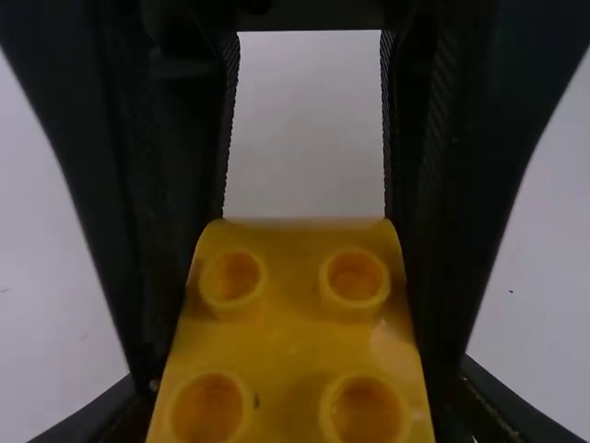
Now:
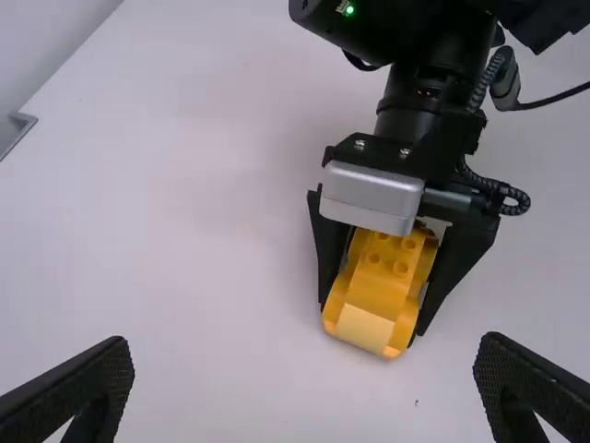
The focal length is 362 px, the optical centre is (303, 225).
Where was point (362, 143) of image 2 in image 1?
moved
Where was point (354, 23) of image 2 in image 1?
moved
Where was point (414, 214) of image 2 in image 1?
moved
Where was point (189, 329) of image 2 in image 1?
out of view
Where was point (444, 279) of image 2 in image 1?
moved
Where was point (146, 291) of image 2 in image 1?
out of view
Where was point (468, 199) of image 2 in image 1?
moved
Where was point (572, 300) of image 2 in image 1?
out of view
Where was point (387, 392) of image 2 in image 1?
out of view
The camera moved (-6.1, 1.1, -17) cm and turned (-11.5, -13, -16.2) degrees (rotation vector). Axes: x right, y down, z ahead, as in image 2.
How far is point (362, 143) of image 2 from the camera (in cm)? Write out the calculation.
Same point in image 1: it moved, so can't triangulate
Depth by eye: about 17.1 cm
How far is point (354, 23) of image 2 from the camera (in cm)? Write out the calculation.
Same point in image 1: it moved, so can't triangulate
Depth by eye: about 17.4 cm
